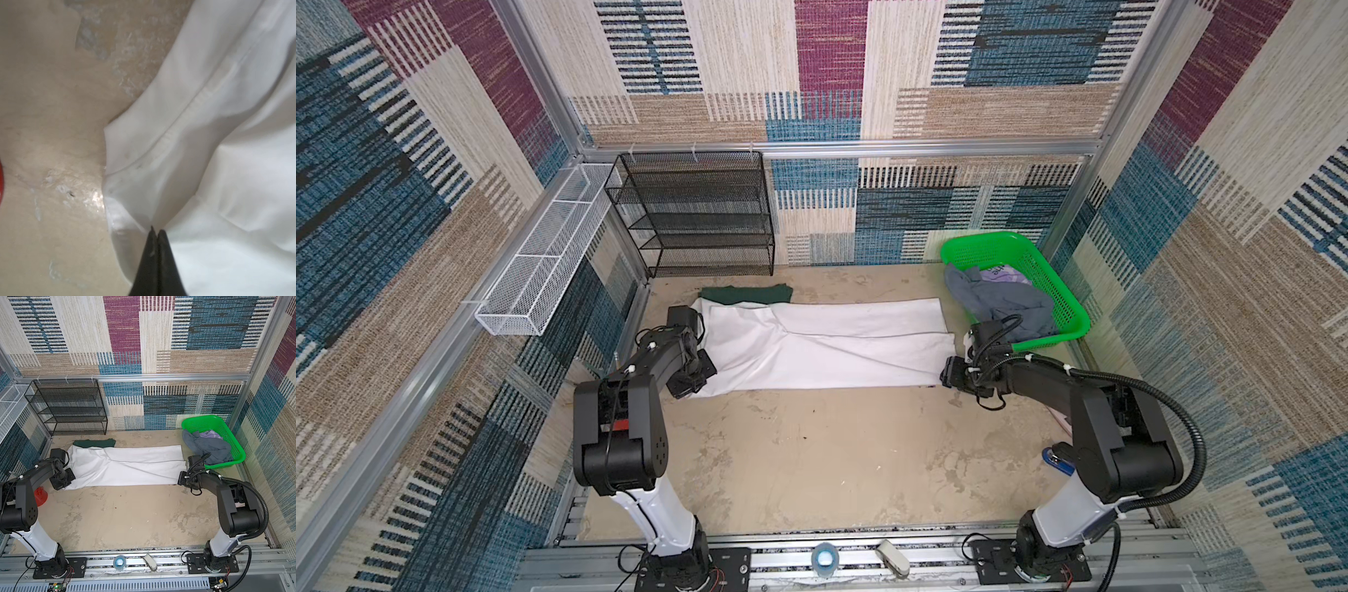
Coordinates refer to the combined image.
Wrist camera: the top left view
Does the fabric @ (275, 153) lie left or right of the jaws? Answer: Right
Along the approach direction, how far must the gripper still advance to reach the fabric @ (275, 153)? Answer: Around 0.5 inches
